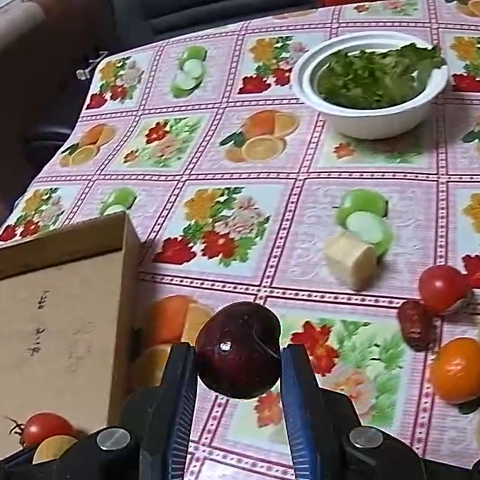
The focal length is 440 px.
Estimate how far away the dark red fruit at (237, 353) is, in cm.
13.3
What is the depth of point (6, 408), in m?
0.294
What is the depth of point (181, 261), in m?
0.360
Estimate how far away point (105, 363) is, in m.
0.304
